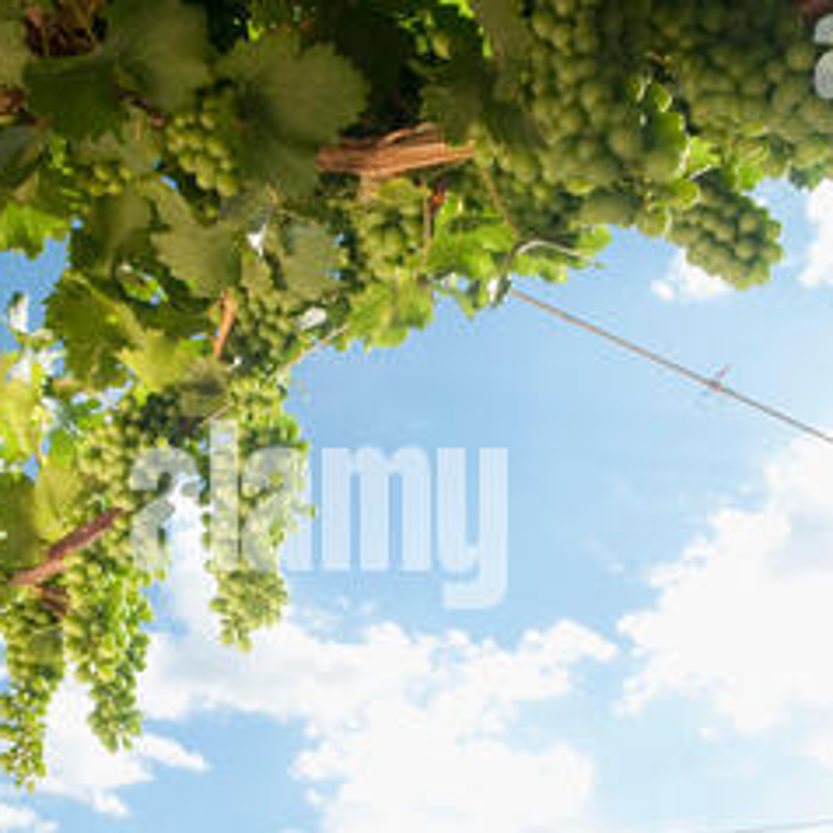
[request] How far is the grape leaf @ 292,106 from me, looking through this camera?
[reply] About 79.6 cm
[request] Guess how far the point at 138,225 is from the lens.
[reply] About 88.2 cm
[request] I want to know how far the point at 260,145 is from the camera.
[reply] About 80.7 cm
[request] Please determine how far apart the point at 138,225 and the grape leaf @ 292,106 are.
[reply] About 14.7 cm
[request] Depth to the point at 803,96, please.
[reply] About 74.8 cm
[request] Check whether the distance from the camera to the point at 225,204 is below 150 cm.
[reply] Yes
